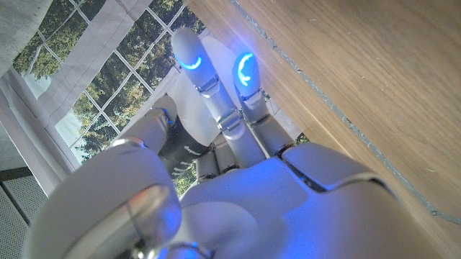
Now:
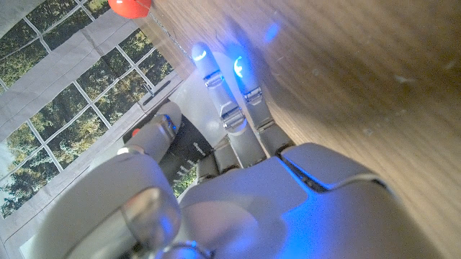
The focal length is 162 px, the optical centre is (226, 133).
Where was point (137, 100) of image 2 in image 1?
[173, 63]
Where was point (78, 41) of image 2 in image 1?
[111, 7]
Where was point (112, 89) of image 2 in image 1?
[149, 55]
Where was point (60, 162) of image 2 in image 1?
[117, 125]
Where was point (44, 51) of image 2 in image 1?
[84, 22]
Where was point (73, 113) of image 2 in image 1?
[119, 81]
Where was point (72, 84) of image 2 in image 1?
[113, 53]
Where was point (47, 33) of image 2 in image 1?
[83, 3]
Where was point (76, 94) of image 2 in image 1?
[119, 63]
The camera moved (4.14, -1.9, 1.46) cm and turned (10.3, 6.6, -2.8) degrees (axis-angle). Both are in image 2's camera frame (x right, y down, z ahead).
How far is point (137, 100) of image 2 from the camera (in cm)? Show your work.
In image 1: (173, 63)
Lens distortion: small, but non-square pixels can throw off triangulation
Depth by eye ≈ 37.2 cm
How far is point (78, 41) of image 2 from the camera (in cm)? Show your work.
In image 1: (111, 7)
Lens distortion: small, but non-square pixels can throw off triangulation
Depth by eye ≈ 37.0 cm
